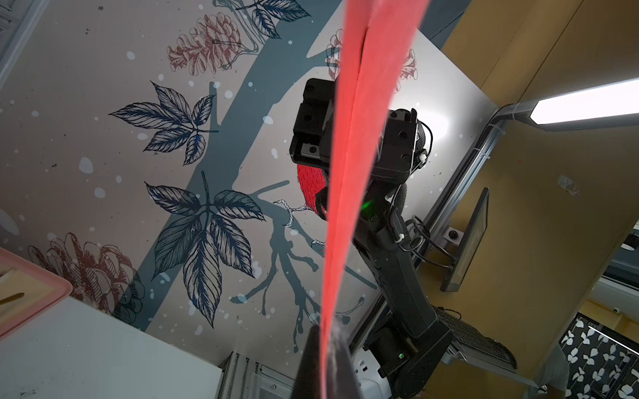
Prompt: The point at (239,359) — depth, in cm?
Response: 68.1 cm

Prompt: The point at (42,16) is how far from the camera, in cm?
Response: 50.9 cm

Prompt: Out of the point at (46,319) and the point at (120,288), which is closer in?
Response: the point at (46,319)

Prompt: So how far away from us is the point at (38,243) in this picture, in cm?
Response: 57.8 cm

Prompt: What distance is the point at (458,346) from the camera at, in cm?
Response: 54.0 cm

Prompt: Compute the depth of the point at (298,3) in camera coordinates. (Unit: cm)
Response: 57.4 cm

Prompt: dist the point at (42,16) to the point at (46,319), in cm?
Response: 56.7 cm

